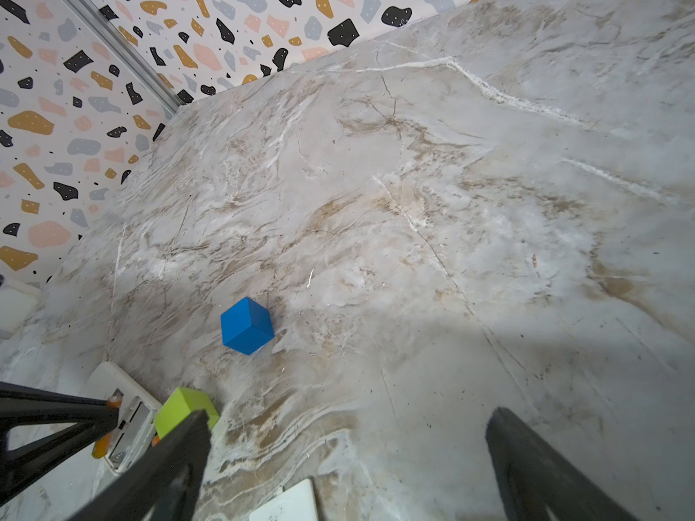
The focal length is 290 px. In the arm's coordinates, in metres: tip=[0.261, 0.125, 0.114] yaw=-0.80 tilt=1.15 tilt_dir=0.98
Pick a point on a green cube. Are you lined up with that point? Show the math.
Green cube: pixel (186, 400)
Spot straight below the gripper: (421, 452)
Offset right in the picture ≈ -0.172 m
Offset up in the picture ≈ 0.038 m
Picture right, in the arm's axes = (cos(yaw), sin(yaw)) = (cos(-0.80), sin(-0.80)) = (0.697, -0.717)
Picture up, in the arm's axes = (-sin(yaw), cos(yaw)) = (0.717, 0.697)
Move = offset right × picture right + offset up × picture up = -0.172 × (0.697, -0.717) + 0.038 × (0.717, 0.697) = (-0.093, 0.150) m
Target = tip + move = (0.261, 0.125) + (-0.093, 0.150) = (0.168, 0.275) m
Distance to move = √((-0.093)² + 0.150²) = 0.176 m
Lined up (within 0.02 m)? 0.176 ≥ 0.02, so no
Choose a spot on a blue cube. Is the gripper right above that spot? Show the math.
Blue cube: pixel (244, 321)
Spot straight below the gripper: (421, 452)
Offset right in the picture ≈ -0.124 m
Offset up in the picture ≈ 0.089 m
Picture right, in the arm's axes = (cos(yaw), sin(yaw)) = (cos(-0.80), sin(-0.80)) = (0.697, -0.717)
Picture up, in the arm's axes = (-sin(yaw), cos(yaw)) = (0.717, 0.697)
Move = offset right × picture right + offset up × picture up = -0.124 × (0.697, -0.717) + 0.089 × (0.717, 0.697) = (-0.023, 0.151) m
Target = tip + move = (0.261, 0.125) + (-0.023, 0.151) = (0.238, 0.276) m
Distance to move = √((-0.023)² + 0.151²) = 0.153 m
Lined up (within 0.02 m)? 0.153 ≥ 0.02, so no
